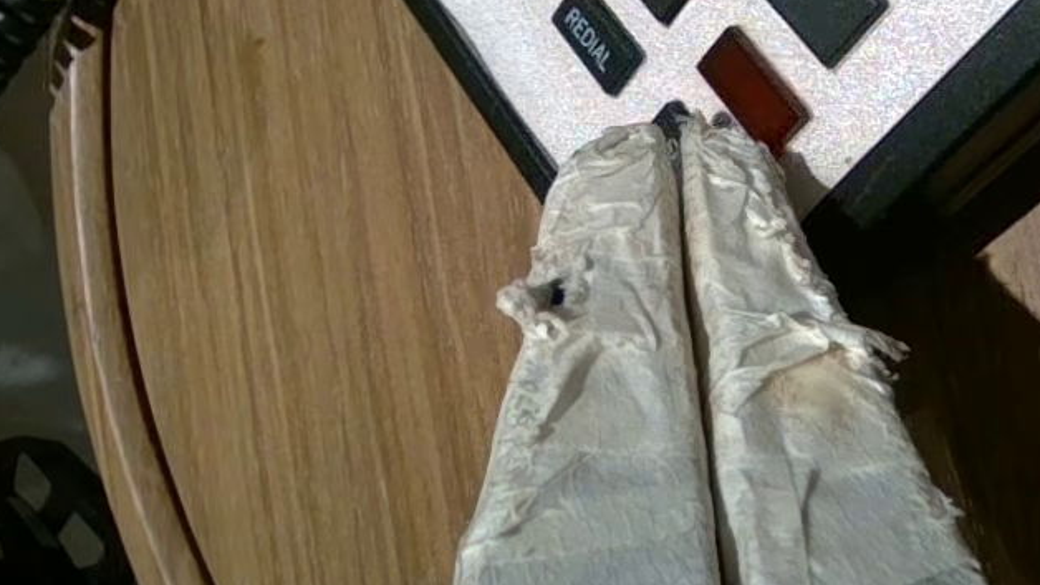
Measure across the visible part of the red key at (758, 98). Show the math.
Real size ≈ 1.6 cm
Endpoints: (714, 44), (792, 139)
Size in the image = √((792 - 714)² + (139 - 44)²) = 123 px
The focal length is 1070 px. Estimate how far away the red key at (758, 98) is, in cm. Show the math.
Depth = focal length · real size / size in the image = 1070 · 1.6 / 123 = 13.9 cm
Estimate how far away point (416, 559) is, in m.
0.219
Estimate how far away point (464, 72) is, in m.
0.165
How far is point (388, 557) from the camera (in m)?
0.224
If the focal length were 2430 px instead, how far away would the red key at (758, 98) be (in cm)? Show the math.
Depth = focal length · real size / size in the image = 2430 · 1.6 / 123 = 31.6 cm
